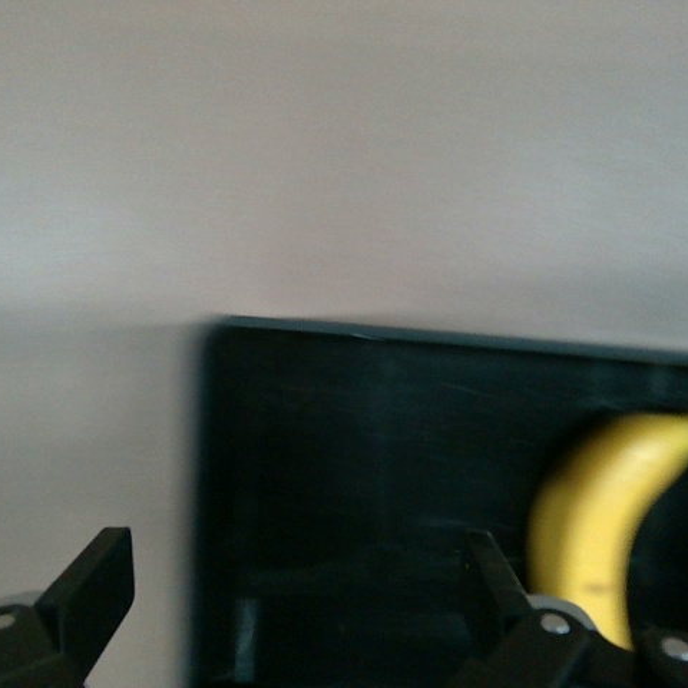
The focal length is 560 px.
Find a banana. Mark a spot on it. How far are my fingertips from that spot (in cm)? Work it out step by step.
Where the fingertips would meet: at (296, 560), depth ≈ 16.4 cm
Banana: at (589, 509), depth ≈ 27.4 cm
Forward = object depth - fingertip depth = 27.4 - 16.4 = 11.0 cm
Right of the fingertips ≈ 13.9 cm
Down from the fingertips ≈ 1.7 cm
Total distance = √(forward² + right² + down²) = √(11.0² + 13.9² + 1.7²) = 17.8 cm
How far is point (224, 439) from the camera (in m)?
0.310
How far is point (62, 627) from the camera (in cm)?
11.3
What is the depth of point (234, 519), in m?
0.317
